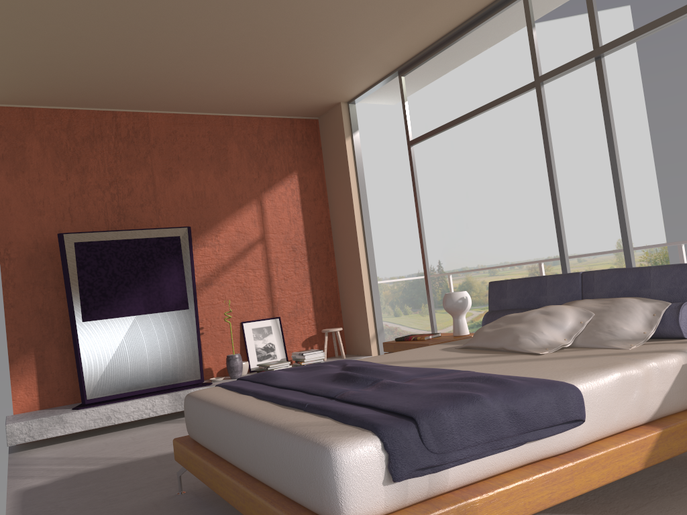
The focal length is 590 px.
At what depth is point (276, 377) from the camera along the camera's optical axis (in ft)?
10.3

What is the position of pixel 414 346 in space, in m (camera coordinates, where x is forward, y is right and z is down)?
(4.48, 0.54, 0.67)

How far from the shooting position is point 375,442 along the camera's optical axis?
1.85 metres

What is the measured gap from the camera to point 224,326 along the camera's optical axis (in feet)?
21.1

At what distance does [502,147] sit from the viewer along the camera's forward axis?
22945 millimetres

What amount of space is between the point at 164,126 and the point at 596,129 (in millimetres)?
19965

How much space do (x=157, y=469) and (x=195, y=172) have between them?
11.3 feet

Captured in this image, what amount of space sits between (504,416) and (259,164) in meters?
5.27

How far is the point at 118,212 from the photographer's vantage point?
6.02 metres

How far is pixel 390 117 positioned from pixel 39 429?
67.4 ft

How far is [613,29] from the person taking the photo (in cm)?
2236

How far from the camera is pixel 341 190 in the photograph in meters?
6.91

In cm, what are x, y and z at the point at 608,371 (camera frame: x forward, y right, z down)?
(242, 108, 46)

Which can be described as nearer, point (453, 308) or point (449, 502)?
point (449, 502)

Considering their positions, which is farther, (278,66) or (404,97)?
(404,97)

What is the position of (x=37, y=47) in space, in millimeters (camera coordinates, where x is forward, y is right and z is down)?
(4574, -2355, -1612)

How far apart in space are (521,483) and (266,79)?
15.5 ft

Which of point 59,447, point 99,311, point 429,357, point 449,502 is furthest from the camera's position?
point 99,311

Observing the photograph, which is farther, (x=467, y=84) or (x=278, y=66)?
(x=467, y=84)

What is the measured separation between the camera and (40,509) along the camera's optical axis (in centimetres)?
336

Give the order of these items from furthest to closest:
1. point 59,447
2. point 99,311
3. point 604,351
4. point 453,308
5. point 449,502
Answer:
point 99,311
point 59,447
point 453,308
point 604,351
point 449,502

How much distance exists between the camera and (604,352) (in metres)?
2.88

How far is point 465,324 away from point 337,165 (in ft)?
9.88
